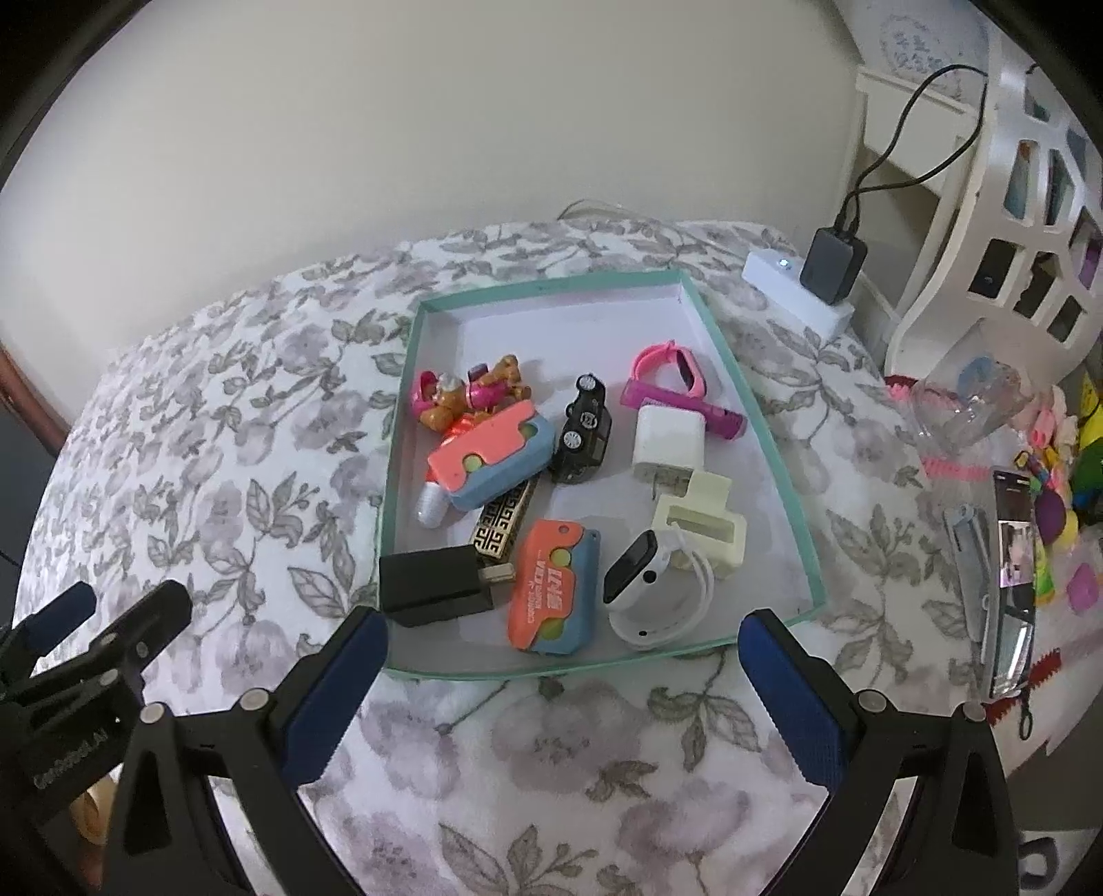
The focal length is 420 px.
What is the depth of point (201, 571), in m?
0.247
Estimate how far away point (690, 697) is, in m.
0.195
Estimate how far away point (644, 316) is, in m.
0.337
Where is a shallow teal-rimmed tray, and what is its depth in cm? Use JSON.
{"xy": [758, 426], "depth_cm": 24.8}
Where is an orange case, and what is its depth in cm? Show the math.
Position in the image: (552, 593)
Opposite edges: (546, 655), (562, 521)
Size in the image = sqrt((562 - 546)^2 + (655 - 521)^2) = 135 px
True size ≈ 7.0 cm
Distance from the camera = focal length * true size / size in the image = 420 * 7.0 / 135 = 21.8 cm
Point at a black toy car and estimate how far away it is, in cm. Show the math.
Position in the image: (587, 428)
Opposite edges: (562, 424), (610, 437)
Size in the image = sqrt((610 - 562)^2 + (437 - 424)^2) = 50 px
True size ≈ 2.9 cm
Distance from the camera = focal length * true size / size in the image = 420 * 2.9 / 50 = 24.4 cm
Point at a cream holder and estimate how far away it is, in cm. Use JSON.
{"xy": [704, 528], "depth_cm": 22.0}
